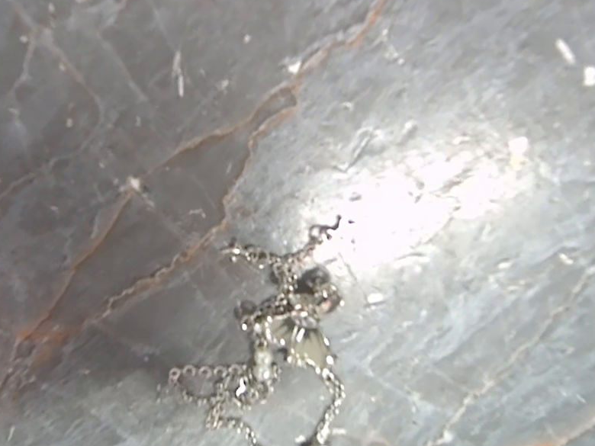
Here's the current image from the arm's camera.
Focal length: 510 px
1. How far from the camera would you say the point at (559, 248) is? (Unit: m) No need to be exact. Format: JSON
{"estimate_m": 0.12}
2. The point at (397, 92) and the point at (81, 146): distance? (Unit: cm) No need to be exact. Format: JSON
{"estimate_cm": 6}
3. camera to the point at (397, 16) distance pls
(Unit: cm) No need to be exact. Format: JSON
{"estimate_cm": 10}
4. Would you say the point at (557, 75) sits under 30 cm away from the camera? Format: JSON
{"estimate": true}
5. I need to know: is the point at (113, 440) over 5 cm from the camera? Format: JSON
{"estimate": true}
